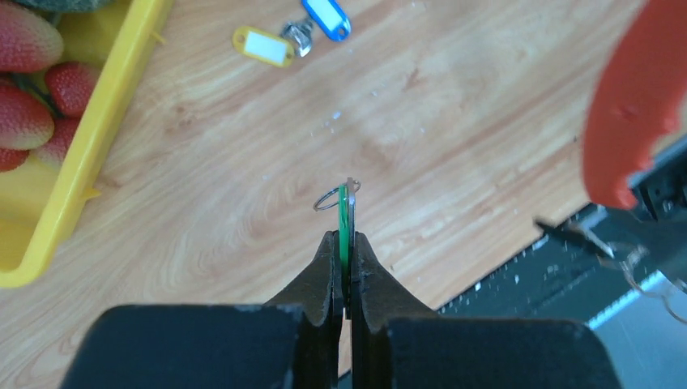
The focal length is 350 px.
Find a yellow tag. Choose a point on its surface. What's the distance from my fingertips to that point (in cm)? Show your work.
Where the fingertips would meet: at (346, 239), depth ≈ 14.9 cm
Yellow tag: at (258, 44), depth ≈ 27.5 cm
Ahead = object depth - fingertip depth = 27.5 - 14.9 = 12.6 cm
Right of the fingertips ≈ -7.1 cm
Down from the fingertips ≈ -13.8 cm
Straight-line distance = √(ahead² + right² + down²) = √(12.6² + (-7.1)² + (-13.8)²) = 20.0 cm
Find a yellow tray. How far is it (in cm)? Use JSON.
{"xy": [44, 218], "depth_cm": 21.3}
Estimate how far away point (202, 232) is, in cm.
29.3
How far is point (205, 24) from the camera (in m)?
0.269
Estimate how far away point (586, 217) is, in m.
0.366
